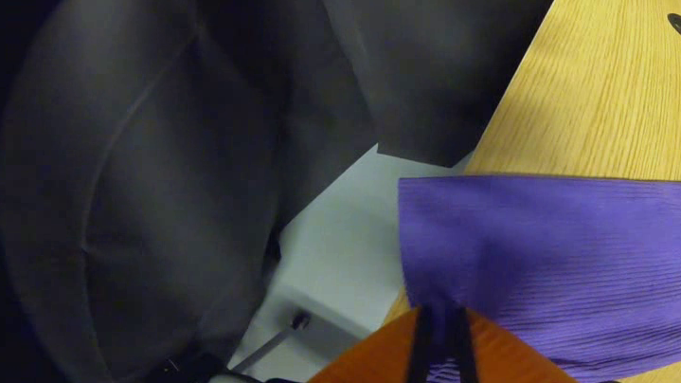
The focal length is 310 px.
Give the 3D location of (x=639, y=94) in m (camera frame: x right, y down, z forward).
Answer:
(0.179, -0.075, 0.111)

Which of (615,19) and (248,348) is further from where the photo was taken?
(248,348)

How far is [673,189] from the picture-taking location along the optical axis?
91mm

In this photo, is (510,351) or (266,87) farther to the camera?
(266,87)

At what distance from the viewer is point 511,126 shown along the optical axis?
132 millimetres

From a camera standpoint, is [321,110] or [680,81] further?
[321,110]

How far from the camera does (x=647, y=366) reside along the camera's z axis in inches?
2.79

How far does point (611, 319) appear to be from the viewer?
0.091 meters

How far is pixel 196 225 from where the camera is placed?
0.498 meters

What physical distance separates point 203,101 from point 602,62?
0.494 meters

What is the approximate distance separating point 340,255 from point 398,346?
0.804 meters

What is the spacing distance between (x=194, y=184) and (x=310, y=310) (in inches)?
23.56

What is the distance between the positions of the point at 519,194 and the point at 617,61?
0.139m

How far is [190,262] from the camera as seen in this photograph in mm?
498

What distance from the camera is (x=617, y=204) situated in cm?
10.5

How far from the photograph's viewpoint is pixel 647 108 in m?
0.107

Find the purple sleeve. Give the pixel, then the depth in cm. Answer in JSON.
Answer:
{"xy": [597, 264], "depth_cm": 10.3}

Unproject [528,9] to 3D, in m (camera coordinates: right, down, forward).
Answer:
(0.258, -0.334, 0.325)
